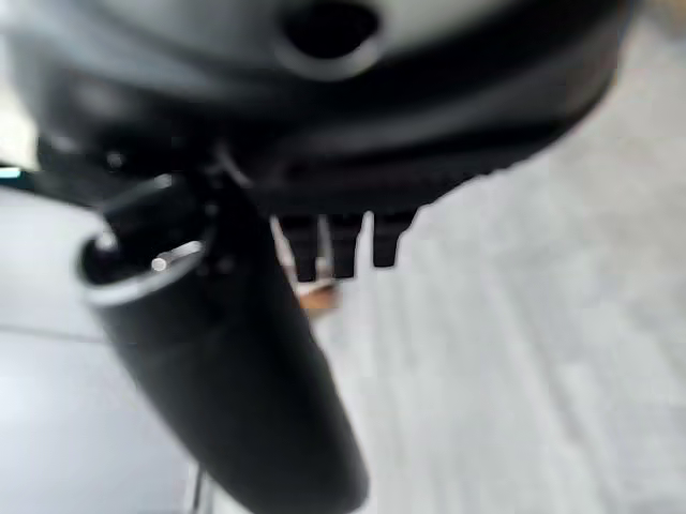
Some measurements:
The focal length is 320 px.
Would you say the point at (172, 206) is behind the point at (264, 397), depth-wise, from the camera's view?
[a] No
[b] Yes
a
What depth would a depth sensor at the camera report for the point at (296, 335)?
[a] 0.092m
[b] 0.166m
a
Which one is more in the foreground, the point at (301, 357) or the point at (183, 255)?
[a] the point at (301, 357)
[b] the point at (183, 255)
b
